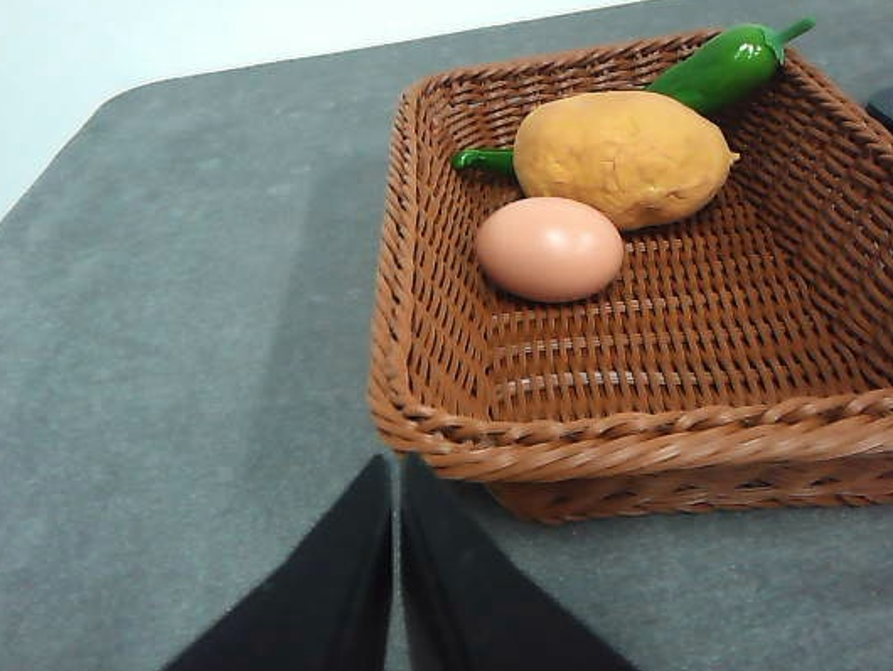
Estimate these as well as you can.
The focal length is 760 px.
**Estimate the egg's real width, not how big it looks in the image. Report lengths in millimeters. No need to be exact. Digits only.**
59

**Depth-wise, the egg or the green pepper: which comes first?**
egg

